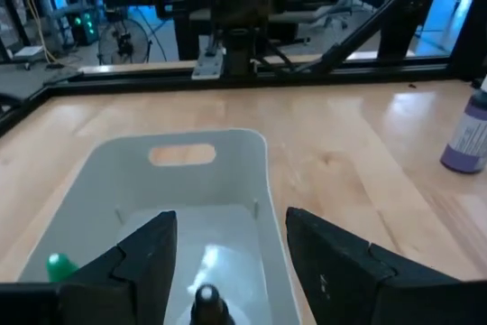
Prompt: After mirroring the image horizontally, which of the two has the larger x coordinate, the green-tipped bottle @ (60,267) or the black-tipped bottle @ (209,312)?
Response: the green-tipped bottle

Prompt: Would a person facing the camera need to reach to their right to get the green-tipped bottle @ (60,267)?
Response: yes

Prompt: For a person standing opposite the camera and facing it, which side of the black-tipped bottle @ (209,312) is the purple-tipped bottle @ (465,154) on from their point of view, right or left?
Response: left

